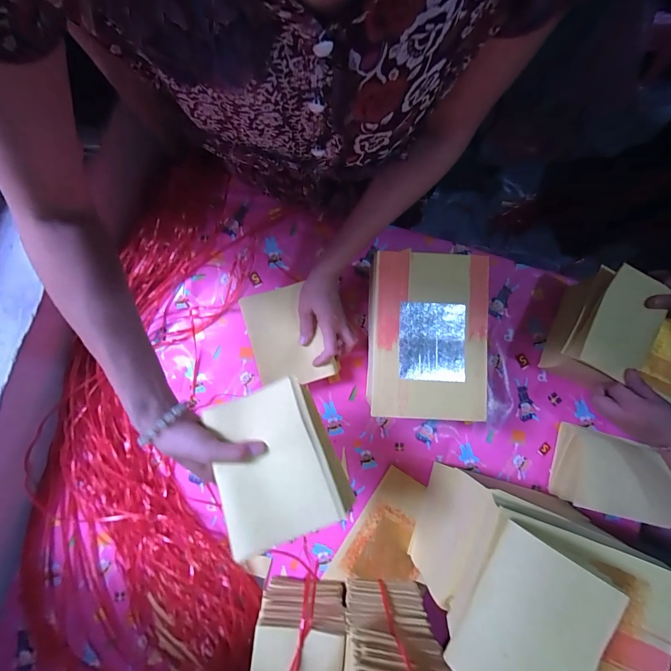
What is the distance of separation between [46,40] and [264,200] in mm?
409

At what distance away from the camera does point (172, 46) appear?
8.61 inches

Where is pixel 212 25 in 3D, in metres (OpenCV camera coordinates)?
(-0.073, -0.184, 0.203)

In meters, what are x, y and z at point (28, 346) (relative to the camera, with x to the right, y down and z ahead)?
(-0.428, 0.015, 0.475)

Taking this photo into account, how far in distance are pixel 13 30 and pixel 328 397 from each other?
52.1 cm

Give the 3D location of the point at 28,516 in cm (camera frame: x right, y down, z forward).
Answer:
(-50.1, 29.5, 55.7)

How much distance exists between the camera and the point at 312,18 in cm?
20.1

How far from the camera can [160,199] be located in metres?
0.578

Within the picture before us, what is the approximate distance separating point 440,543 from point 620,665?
215 millimetres

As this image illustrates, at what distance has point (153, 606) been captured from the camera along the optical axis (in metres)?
0.542

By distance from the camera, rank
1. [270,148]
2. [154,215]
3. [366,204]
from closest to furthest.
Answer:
[270,148], [366,204], [154,215]

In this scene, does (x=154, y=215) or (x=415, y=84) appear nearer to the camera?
(x=415, y=84)

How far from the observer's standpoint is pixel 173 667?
1.765ft

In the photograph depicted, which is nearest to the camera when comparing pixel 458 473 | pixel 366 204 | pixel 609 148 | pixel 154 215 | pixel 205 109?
pixel 205 109

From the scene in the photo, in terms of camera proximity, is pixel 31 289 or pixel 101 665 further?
pixel 101 665

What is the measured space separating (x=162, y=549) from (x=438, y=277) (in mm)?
605

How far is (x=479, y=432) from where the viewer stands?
59.6cm

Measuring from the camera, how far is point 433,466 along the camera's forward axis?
58.5 centimetres

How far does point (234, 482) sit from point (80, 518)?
397mm

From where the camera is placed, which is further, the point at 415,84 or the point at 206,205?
the point at 206,205

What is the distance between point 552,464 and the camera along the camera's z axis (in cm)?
58.5

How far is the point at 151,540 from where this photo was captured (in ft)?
1.788

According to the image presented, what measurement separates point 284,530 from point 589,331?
0.491 m
